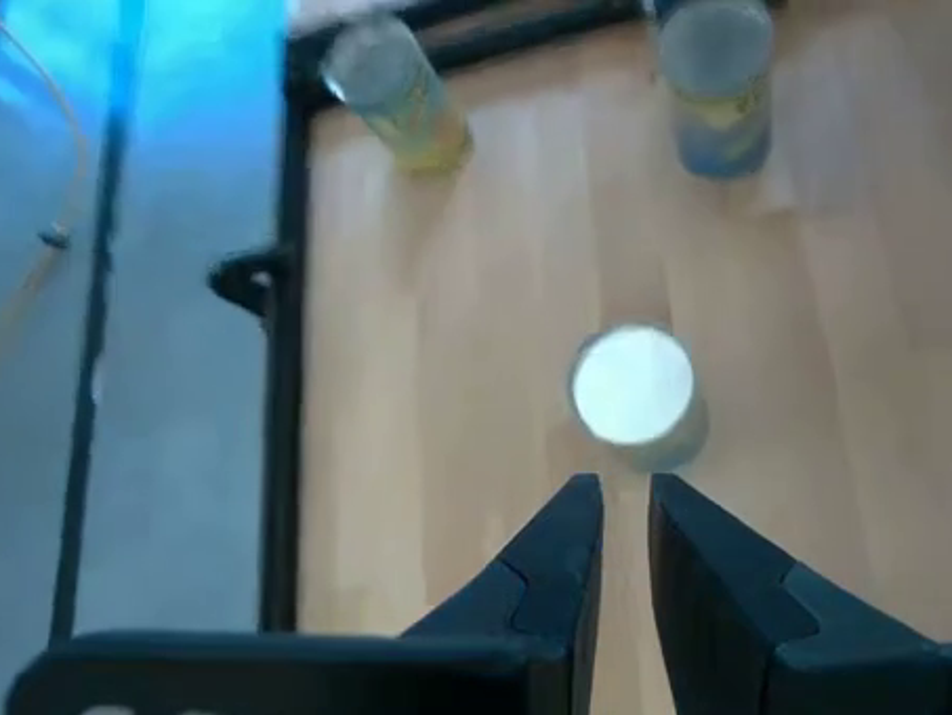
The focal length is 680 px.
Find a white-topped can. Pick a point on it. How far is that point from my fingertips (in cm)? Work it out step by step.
Where the fingertips would meet: at (621, 505), depth: about 11.0 cm
White-topped can: at (633, 390), depth: about 35.2 cm
Forward = object depth - fingertip depth = 35.2 - 11.0 = 24.2 cm
Right of the fingertips: about 2.9 cm
Down from the fingertips: about -1.7 cm
Total distance = sqrt(forward^2 + right^2 + down^2) = sqrt(24.2^2 + 2.9^2 + (-1.7)^2) = 24.4 cm
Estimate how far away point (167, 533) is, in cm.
152.1
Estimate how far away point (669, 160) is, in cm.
49.6
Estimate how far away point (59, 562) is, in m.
1.58
